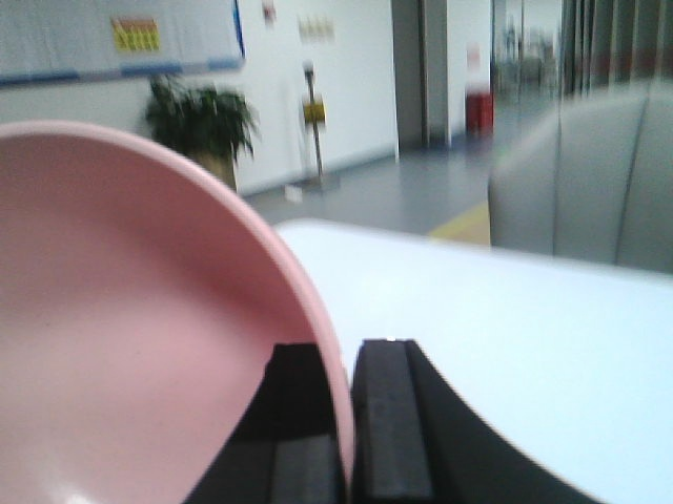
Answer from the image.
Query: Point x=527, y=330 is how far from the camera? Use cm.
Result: 51.5 centimeters
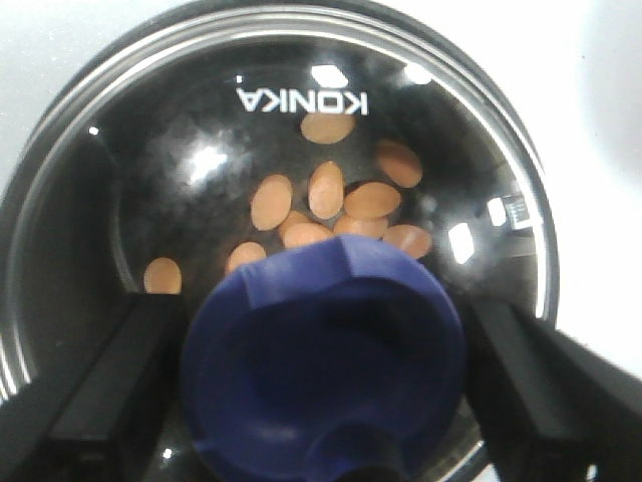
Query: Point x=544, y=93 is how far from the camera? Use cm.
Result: 24.8 centimeters
